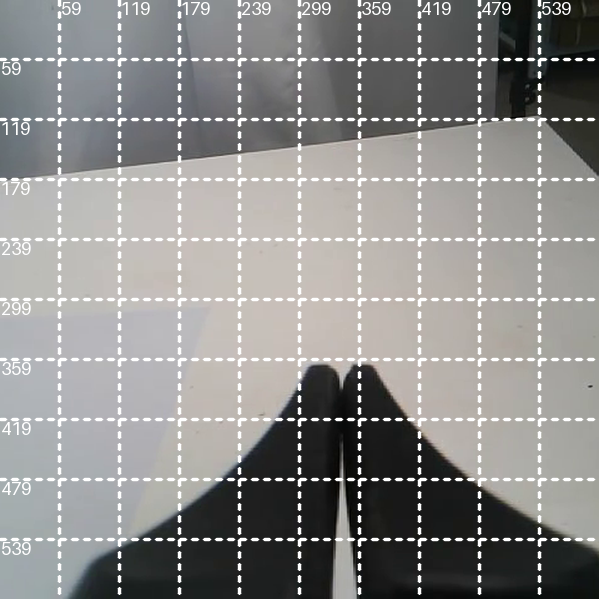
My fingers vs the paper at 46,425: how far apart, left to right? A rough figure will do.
Left by 16 cm.
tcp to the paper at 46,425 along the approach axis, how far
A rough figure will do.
Approx. 21 cm.
